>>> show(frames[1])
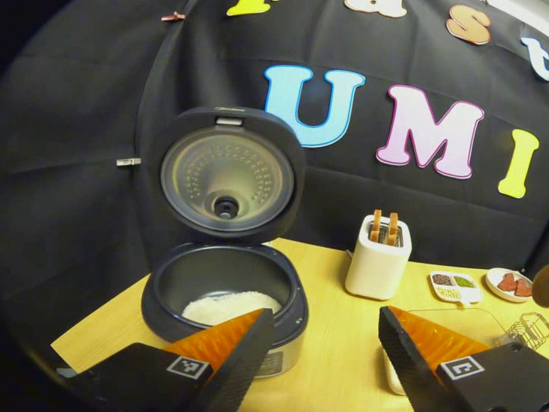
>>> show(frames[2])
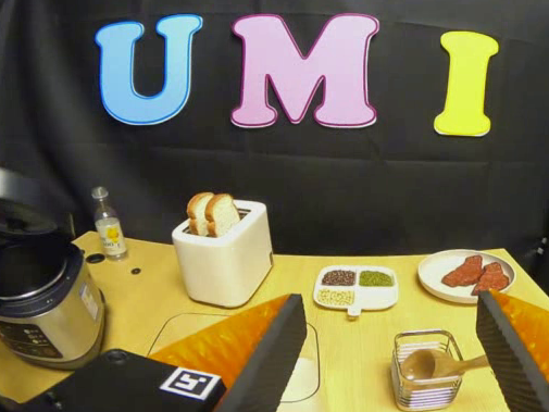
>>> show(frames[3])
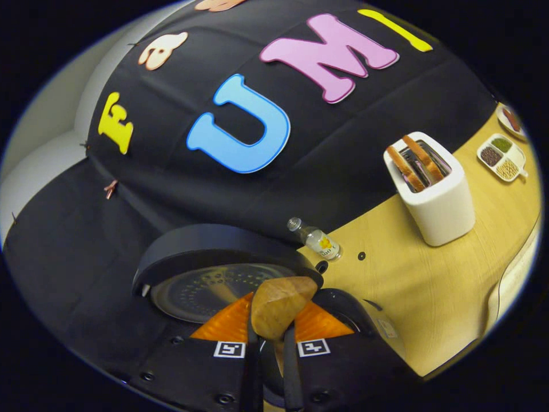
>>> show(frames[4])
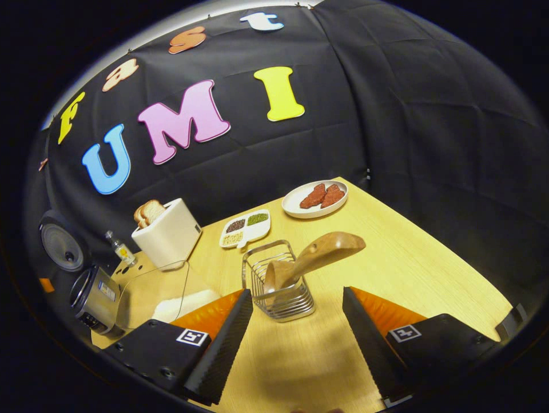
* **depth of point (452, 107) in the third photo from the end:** 0.748 meters
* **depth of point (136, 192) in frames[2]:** 0.916 meters
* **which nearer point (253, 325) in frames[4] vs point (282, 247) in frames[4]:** point (253, 325) in frames[4]
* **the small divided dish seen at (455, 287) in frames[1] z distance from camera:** 0.505 meters
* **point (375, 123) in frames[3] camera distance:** 0.407 meters
